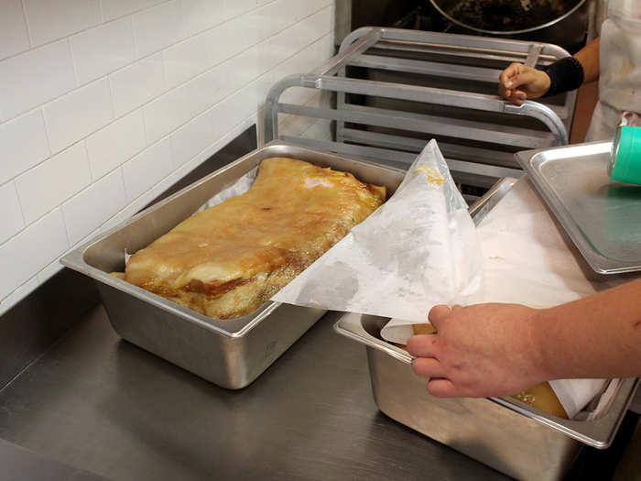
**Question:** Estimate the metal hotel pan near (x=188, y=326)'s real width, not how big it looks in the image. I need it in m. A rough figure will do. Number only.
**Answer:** 0.3

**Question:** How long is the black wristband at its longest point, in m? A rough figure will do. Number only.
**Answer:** 0.1

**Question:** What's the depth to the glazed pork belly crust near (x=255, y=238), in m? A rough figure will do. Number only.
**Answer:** 1.4

